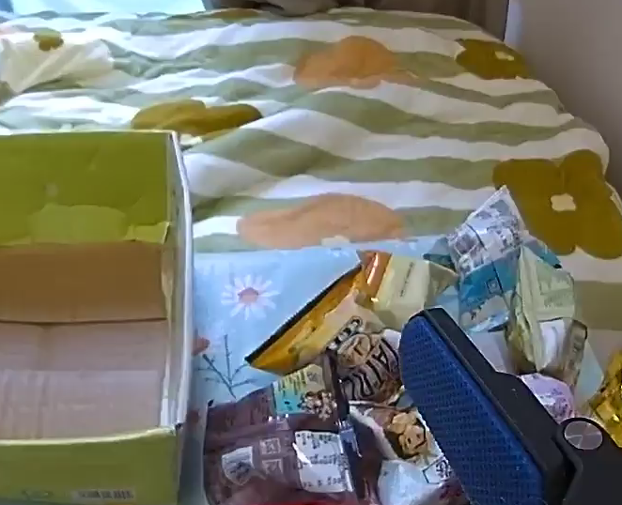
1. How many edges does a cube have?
A cube has 12 edges.
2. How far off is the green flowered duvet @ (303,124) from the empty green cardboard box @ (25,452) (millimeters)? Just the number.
789
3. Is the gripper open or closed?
Can't tell, only one jaw is clearly visible
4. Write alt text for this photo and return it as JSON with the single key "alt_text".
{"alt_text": "An empty green cardboard box beside a pile of packaged snacks on a bed with a striped, flowered cover."}
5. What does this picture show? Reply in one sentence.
A blue-padded gripper jaw is over a pile of colourful snack packets on a light blue floral surface, with an open green box to the left and a striped, flowered bed cover behind.
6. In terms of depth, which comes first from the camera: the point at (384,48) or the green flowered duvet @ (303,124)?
green flowered duvet @ (303,124)
